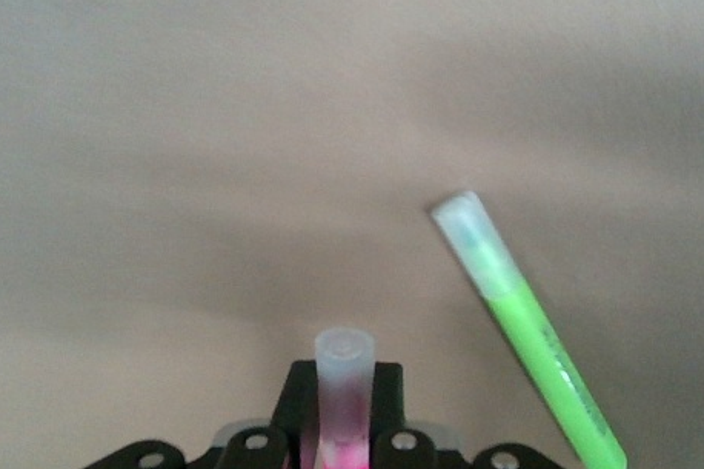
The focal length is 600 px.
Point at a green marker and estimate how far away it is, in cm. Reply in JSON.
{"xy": [461, 217], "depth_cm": 20.3}
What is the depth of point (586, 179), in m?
0.204
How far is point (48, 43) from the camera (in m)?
0.195
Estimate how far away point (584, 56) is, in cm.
19.0
